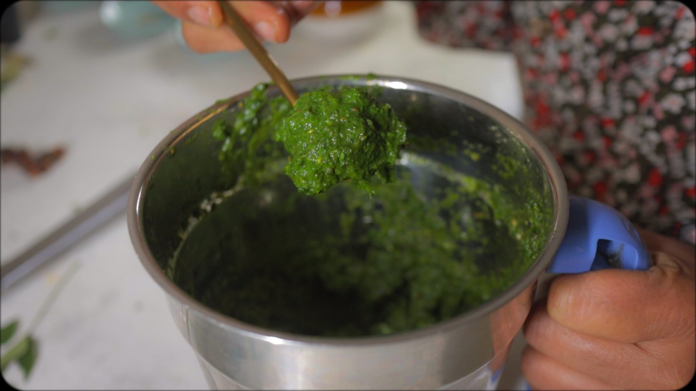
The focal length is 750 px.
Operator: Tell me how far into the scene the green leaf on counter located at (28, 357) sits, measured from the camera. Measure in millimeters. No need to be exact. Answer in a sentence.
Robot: It's about 329mm away.
